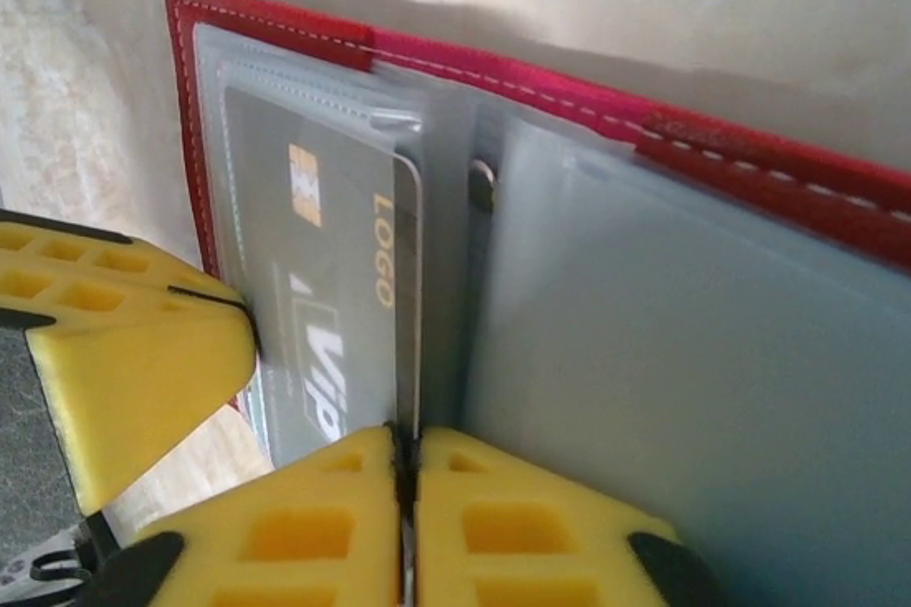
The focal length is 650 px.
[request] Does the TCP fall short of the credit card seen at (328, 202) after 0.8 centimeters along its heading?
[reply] yes
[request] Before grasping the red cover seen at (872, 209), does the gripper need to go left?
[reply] no
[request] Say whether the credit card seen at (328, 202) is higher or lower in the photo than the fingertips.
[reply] The credit card seen at (328, 202) is higher in the photo.
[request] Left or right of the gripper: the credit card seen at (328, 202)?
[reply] Hmm, left.
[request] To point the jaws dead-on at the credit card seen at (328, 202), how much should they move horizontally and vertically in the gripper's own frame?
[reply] Go 1.2 centimeters left and 3.2 centimeters up.
